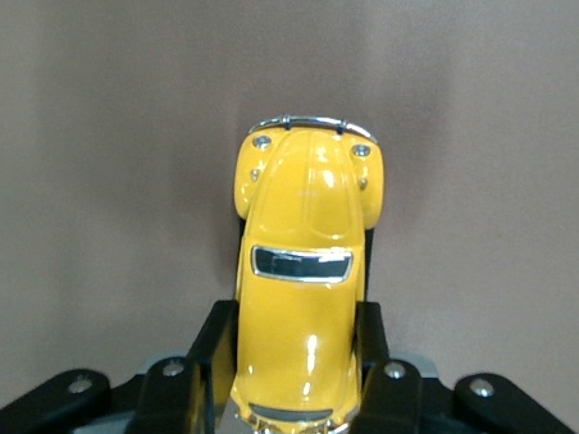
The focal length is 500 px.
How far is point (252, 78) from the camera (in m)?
0.17
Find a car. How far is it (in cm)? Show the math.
Location: (302, 265)
Endpoints: (237, 275), (366, 279)
Size in pixels = sqrt((366 - 237)^2 + (279 - 275)^2) = 129 px
Physical size: about 3.8 cm
Distance = focal length * physical size / size in pixels = 500 * 3.8 / 129 = 14.7 cm
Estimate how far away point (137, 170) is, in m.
0.17
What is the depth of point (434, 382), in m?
0.12
